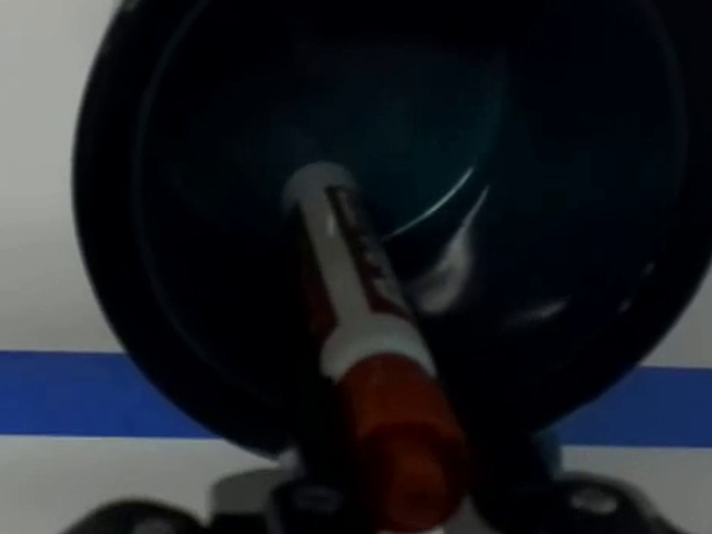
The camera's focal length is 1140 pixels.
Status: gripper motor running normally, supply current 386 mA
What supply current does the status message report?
The status message reports a supply current of 386 mA.
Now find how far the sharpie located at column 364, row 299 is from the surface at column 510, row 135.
They're about 6.9 centimetres apart.
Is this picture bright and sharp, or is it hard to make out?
It is dim and rather blurry, with deep shadows hiding much of the detail.
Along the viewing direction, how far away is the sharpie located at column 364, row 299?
Approximately 18.7 centimetres.
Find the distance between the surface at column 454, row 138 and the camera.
It's roughly 25.7 centimetres from the lens.
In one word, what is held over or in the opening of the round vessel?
Marker
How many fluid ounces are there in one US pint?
16 fluid ounces
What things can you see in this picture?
I can see a white marker with an orange-red end, a dark round container, parts of a gripper, and a pale surface with a blue stripe.
